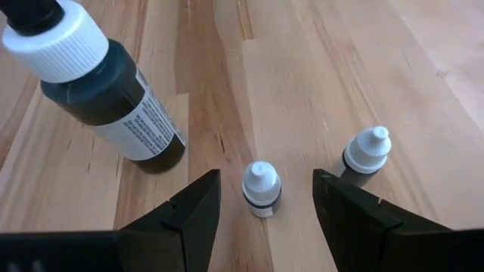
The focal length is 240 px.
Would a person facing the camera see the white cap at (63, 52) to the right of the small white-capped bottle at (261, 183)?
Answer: Yes.
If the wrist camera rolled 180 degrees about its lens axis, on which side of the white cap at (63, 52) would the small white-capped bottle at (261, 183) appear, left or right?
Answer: Left.
